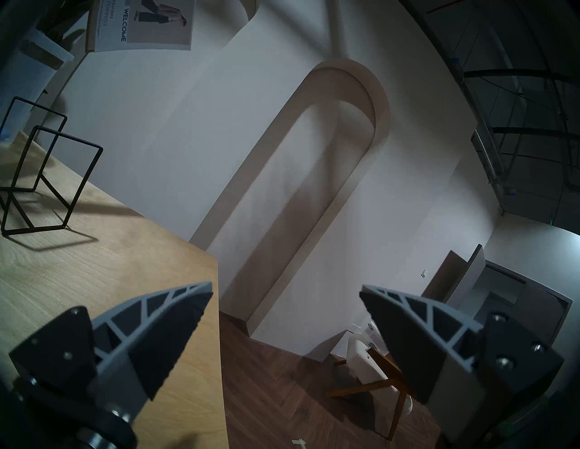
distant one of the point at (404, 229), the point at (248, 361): point at (404, 229)
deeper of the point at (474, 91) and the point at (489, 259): point at (489, 259)
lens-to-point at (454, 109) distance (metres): 1.81
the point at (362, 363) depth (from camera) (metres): 1.58
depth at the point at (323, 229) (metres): 1.71
